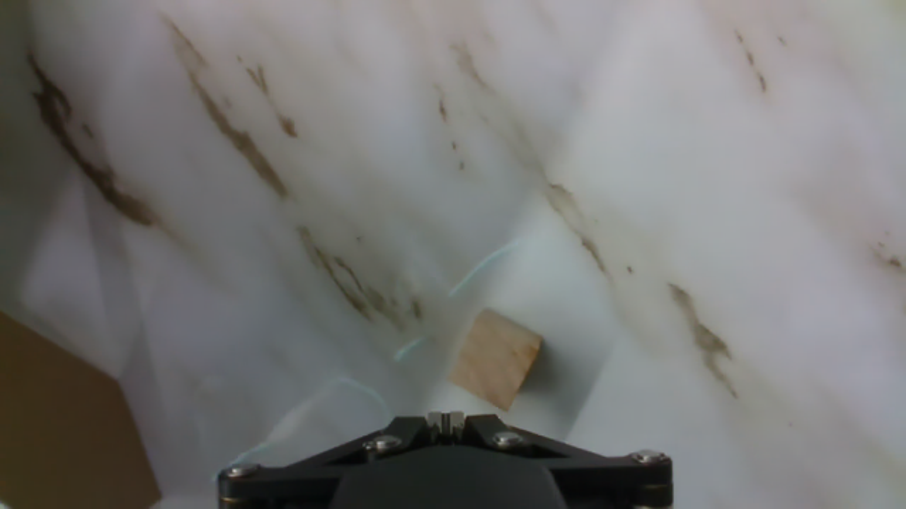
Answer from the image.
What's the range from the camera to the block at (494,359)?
271 millimetres.
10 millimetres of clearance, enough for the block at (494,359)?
Nope.
